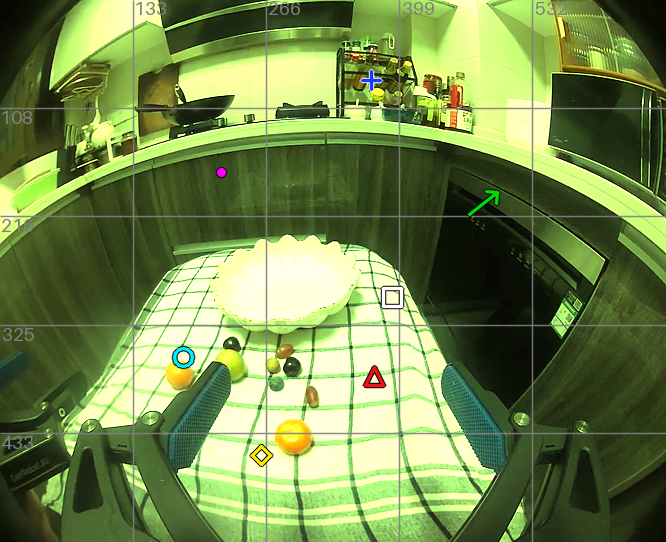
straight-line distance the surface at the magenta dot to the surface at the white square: 63.6 cm
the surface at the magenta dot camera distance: 69.4 cm
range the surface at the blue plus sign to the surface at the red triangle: 119.4 cm
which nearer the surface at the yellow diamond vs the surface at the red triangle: The surface at the yellow diamond
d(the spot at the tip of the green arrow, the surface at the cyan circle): 75.9 cm
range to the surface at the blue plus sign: 88.6 cm
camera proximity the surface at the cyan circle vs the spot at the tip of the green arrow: The surface at the cyan circle
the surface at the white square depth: 51.5 cm
